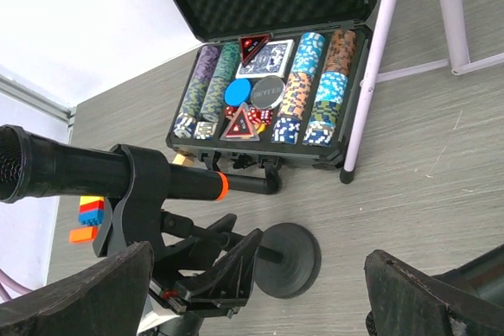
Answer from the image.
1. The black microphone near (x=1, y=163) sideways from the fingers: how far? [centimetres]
left: 14.9 cm
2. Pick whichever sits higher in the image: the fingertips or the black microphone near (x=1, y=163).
the black microphone near (x=1, y=163)
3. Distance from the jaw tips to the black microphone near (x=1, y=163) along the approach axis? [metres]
0.074 m
